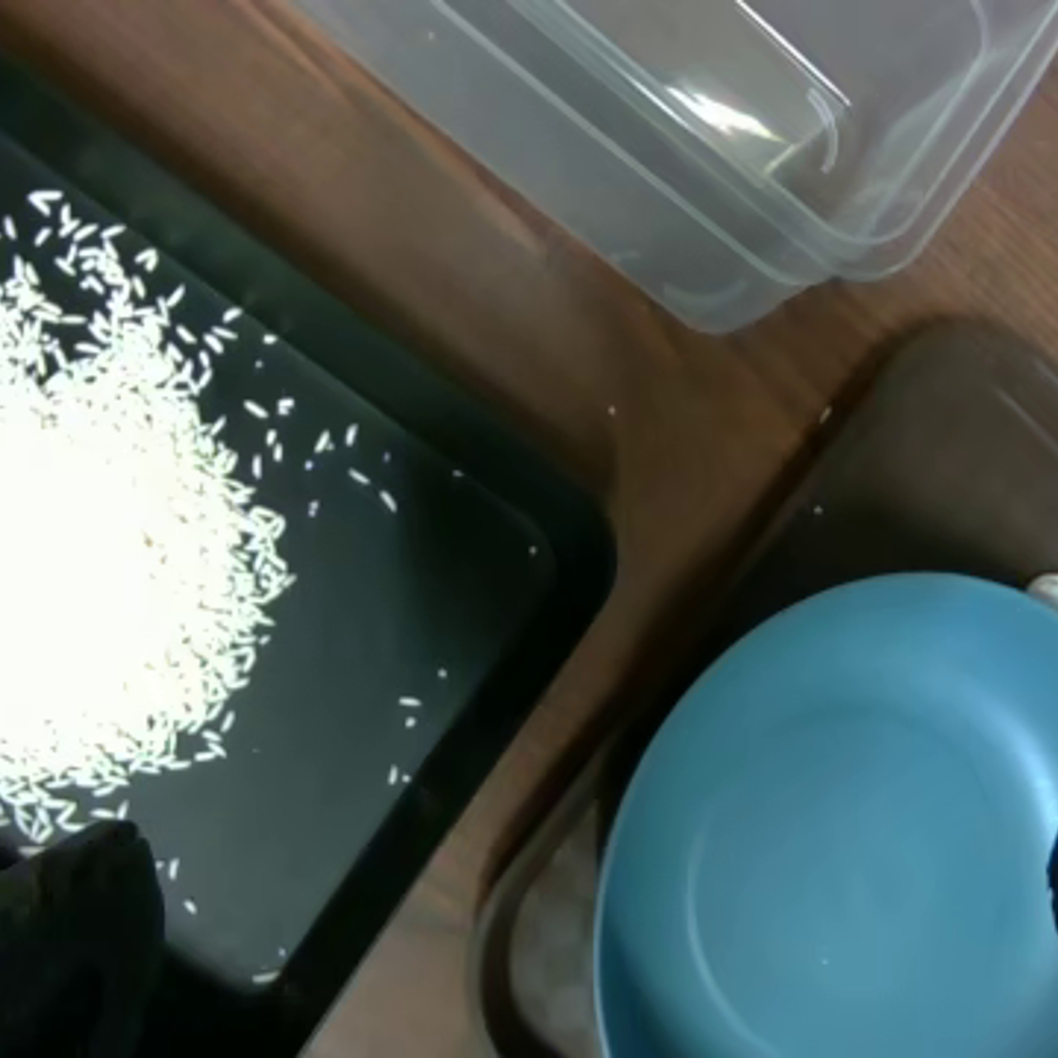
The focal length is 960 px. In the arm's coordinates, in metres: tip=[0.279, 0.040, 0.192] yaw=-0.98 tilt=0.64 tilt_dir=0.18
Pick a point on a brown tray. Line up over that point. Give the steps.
Brown tray: at (977, 471)
Going straight down, the gripper lands at: (407, 722)
Error right in the image: about 0.201 m
Error up in the image: about 0.088 m
Image right, in the arm's axes = (cos(yaw), sin(yaw)) = (cos(-0.98), sin(-0.98)) = (0.557, -0.830)
Image up, in the arm's axes = (-sin(yaw), cos(yaw)) = (0.830, 0.557)
Move = error right * image right + error up * image up = 0.201 * (0.557, -0.830) + 0.088 * (0.830, 0.557) = (0.185, -0.118) m
New position = tip + move = (0.279, 0.040) + (0.185, -0.118) = (0.464, -0.078) m
Distance to move = sqrt(0.185^2 + (-0.118)^2) = 0.219 m
Lined up before the move (within 0.02 m)? 0.219 >= 0.02, so no
